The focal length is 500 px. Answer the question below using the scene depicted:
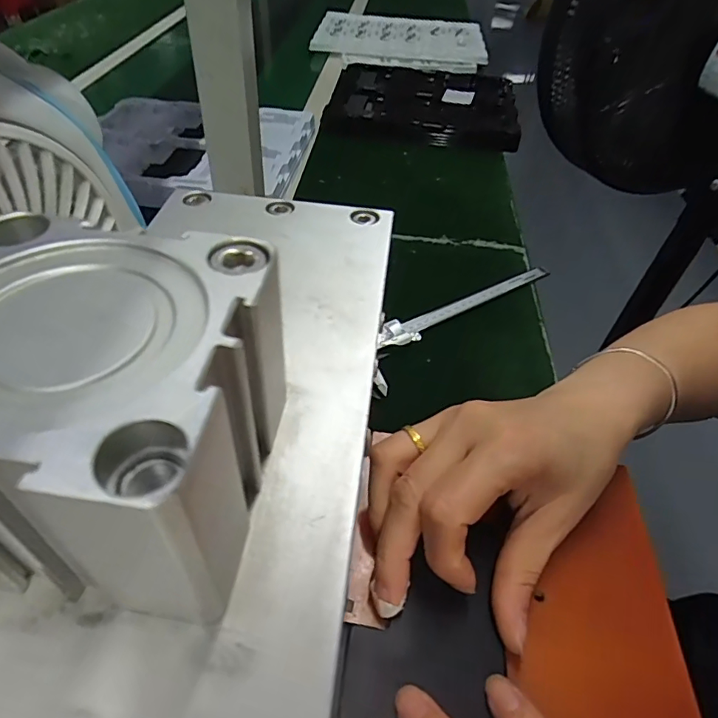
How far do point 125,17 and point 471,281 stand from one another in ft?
4.061

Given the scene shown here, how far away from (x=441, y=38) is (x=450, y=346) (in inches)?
39.78

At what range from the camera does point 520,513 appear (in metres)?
0.220

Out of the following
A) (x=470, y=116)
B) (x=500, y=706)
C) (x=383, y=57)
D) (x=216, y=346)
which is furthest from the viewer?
(x=383, y=57)

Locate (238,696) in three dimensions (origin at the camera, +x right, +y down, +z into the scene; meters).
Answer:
(-0.018, 0.051, 0.076)

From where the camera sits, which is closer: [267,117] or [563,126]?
[563,126]

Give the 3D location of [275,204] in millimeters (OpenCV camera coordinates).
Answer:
(-29, -55, 177)

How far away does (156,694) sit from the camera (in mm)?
75

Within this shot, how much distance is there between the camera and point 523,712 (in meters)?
0.176

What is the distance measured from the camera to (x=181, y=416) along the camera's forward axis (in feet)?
0.201

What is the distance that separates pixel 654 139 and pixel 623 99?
0.069m

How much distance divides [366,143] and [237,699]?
79.1cm

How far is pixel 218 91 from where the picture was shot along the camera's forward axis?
0.411 meters

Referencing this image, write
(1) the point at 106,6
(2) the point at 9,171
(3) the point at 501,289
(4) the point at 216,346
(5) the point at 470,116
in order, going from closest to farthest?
1. (4) the point at 216,346
2. (2) the point at 9,171
3. (3) the point at 501,289
4. (5) the point at 470,116
5. (1) the point at 106,6

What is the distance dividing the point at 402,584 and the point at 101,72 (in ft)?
2.321

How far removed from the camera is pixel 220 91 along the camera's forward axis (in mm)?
410

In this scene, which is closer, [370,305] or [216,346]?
[216,346]

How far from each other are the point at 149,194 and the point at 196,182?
58 mm

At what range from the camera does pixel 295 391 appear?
11.8 cm

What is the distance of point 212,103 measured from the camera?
41.9 centimetres

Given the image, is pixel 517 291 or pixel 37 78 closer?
pixel 37 78

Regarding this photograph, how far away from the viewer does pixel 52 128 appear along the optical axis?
29.8cm

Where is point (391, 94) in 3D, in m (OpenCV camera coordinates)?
(0.059, -0.472, 0.895)
